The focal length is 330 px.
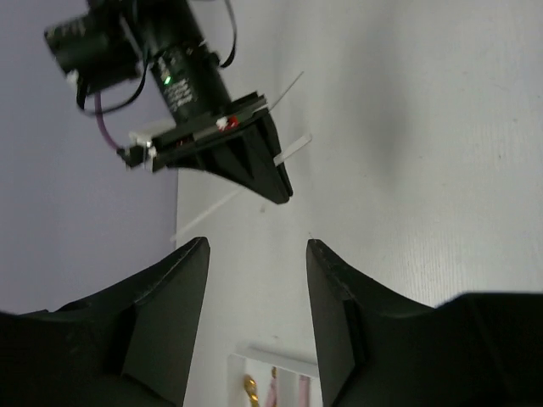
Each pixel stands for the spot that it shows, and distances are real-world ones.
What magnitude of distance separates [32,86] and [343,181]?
53.5 cm

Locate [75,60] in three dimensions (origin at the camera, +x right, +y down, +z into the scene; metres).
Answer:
(-0.143, -0.110, 0.244)

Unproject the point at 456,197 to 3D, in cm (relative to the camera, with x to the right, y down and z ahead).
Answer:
(18.7, -1.2, 32.7)

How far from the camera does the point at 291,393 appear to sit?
43.7cm

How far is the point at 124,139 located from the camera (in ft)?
2.16

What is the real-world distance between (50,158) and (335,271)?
0.61m

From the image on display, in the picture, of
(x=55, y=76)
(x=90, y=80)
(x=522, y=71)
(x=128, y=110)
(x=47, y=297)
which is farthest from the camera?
(x=128, y=110)

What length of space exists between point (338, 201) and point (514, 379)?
39.4 centimetres

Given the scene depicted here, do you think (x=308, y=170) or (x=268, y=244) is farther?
(x=268, y=244)

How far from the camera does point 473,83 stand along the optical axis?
1.067 ft

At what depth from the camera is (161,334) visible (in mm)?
88

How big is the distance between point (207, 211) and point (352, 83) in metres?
0.32

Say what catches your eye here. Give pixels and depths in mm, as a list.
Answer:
- gold spoon (248, 389): 498 mm
- tray (242, 364): 508 mm
- stick (205, 214): 598 mm

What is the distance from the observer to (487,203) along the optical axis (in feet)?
1.01

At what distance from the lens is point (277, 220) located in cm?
48.6

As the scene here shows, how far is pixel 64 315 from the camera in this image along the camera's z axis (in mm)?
61

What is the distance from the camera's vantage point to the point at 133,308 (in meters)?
0.07

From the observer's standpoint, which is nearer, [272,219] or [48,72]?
[272,219]
